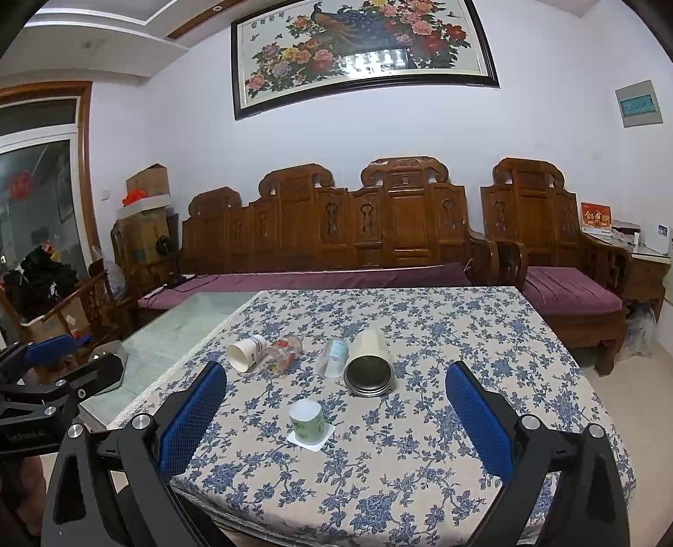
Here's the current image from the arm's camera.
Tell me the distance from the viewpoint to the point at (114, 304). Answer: 110.2cm.
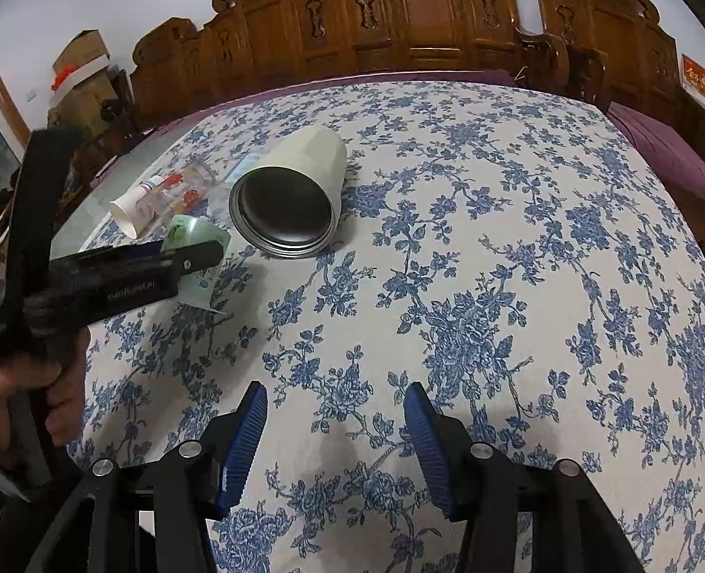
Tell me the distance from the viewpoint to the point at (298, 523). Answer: 13.9cm.
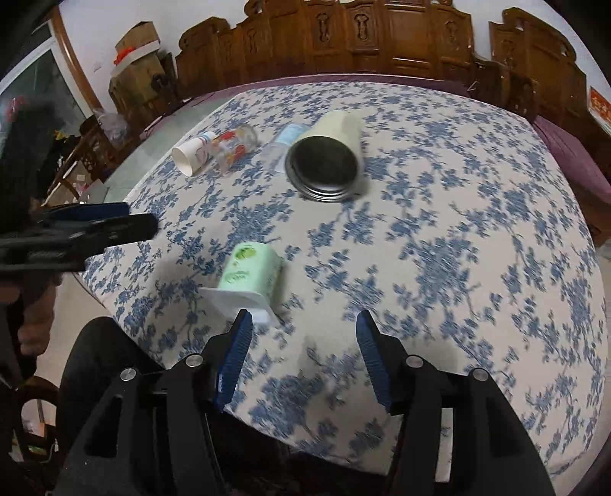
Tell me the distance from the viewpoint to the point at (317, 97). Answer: 51.2cm.
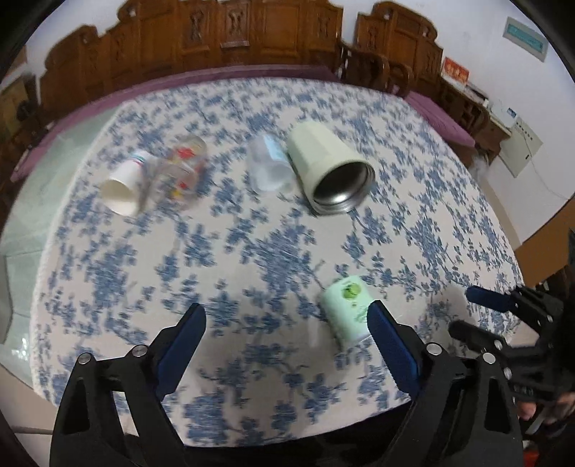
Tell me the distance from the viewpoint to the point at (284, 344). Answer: 20.9cm.
